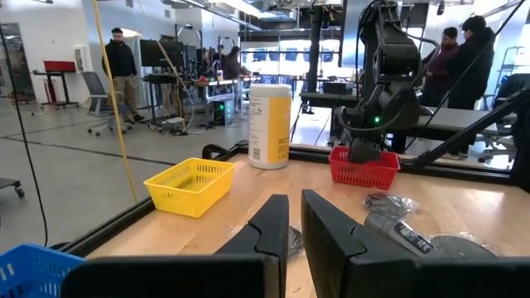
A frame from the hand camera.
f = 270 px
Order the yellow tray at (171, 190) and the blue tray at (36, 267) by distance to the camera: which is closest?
The blue tray.
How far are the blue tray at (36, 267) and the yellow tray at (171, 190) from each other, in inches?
8 in.
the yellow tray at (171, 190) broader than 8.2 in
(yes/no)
No.
